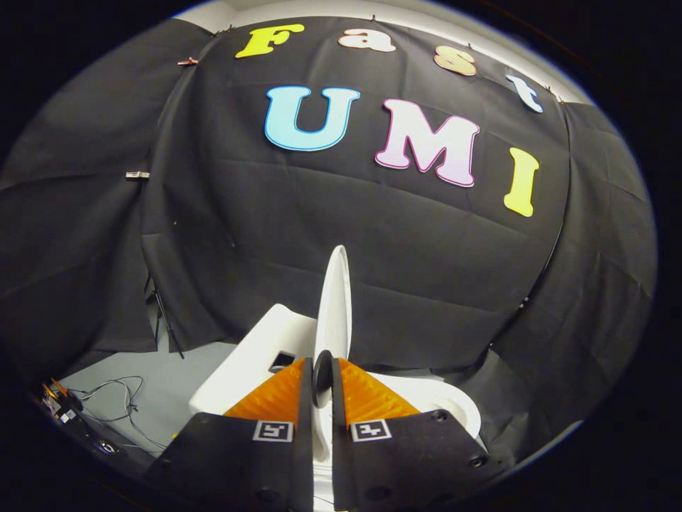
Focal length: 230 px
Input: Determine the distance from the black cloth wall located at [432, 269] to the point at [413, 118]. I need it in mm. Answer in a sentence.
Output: Measured point to point, the black cloth wall located at [432, 269] and the point at [413, 118] are 669 millimetres apart.
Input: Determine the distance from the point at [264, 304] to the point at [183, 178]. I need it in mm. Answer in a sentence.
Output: Measured point to point, the point at [264, 304] and the point at [183, 178] are 782 millimetres apart.
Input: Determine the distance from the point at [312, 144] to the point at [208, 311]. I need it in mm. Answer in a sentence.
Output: Measured point to point, the point at [312, 144] and the point at [208, 311] are 1130 millimetres apart.
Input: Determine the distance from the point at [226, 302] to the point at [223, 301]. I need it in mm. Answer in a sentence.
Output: Measured point to point, the point at [226, 302] and the point at [223, 301] are 17 millimetres apart.
